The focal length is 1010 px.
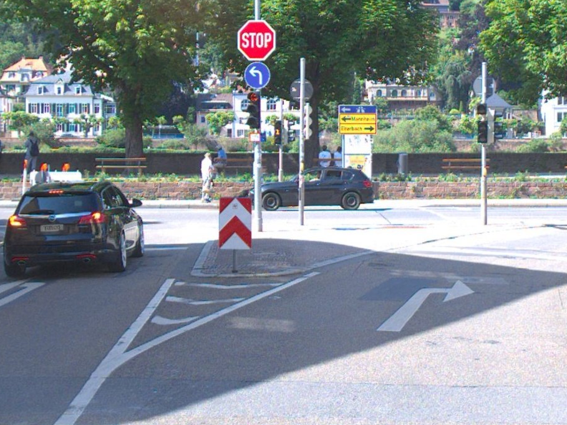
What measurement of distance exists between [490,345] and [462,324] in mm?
1355

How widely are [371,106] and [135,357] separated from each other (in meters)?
31.1

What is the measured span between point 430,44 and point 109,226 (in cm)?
2871

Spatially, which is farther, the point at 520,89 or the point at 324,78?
the point at 520,89

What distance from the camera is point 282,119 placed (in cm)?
3712

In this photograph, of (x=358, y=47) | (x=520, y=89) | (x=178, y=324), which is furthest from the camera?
(x=520, y=89)

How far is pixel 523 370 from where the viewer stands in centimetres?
813

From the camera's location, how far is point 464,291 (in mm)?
13552

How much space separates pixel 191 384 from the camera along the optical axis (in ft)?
25.7

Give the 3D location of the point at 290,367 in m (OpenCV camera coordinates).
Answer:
(0.07, 1.22, 8.37)

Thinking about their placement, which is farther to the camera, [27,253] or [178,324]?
[27,253]

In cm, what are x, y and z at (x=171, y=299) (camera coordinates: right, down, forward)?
(-140, 104, 1284)

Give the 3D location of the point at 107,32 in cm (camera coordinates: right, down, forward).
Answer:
(-692, -679, 4008)

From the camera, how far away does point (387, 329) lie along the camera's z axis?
1045 cm

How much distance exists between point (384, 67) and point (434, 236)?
22408mm

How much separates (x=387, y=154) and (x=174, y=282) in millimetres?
34839

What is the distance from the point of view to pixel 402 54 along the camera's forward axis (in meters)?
41.7

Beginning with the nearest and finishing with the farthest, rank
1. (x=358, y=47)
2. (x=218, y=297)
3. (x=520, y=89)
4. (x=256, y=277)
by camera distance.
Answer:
(x=218, y=297) → (x=256, y=277) → (x=358, y=47) → (x=520, y=89)

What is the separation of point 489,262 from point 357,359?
30.7 ft

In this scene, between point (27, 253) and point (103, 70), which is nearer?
point (27, 253)

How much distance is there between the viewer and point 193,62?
42175 millimetres

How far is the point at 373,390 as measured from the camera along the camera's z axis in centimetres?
756

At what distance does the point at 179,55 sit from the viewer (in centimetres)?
4104
